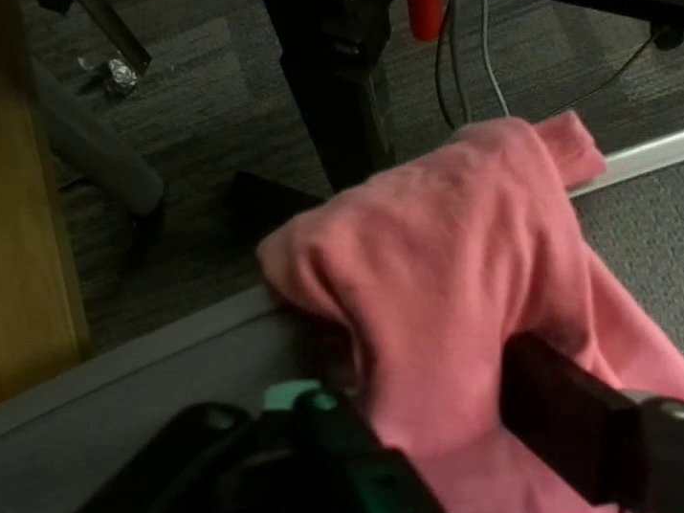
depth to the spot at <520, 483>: 15.4 centimetres.
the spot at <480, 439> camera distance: 15.2 centimetres.
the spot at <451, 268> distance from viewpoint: 15.2 centimetres.
